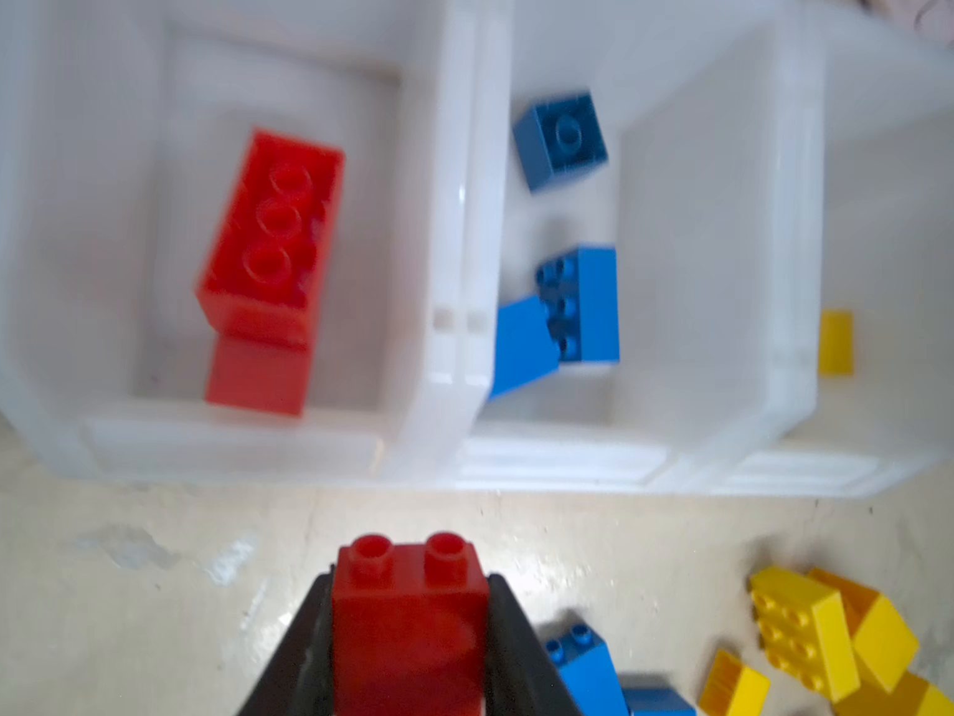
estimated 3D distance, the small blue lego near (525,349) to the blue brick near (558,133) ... 96 millimeters.
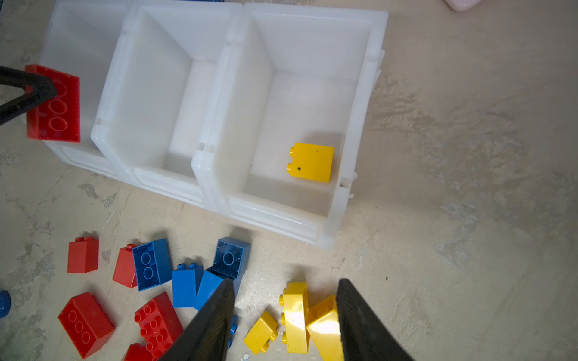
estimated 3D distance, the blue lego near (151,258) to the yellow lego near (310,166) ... 216 millimeters.
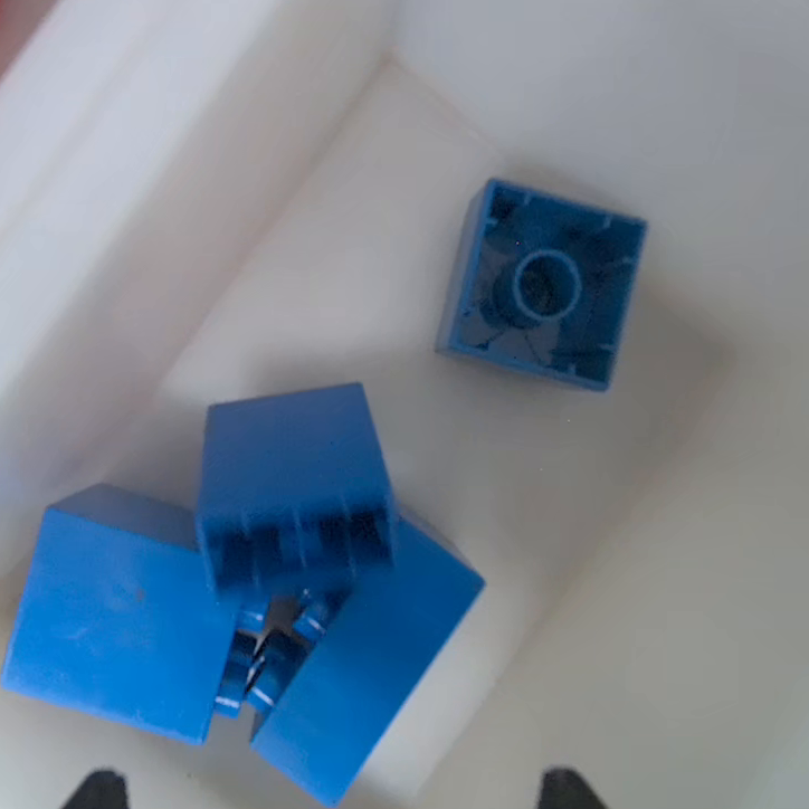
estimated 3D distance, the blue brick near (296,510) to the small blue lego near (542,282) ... 69 millimeters.
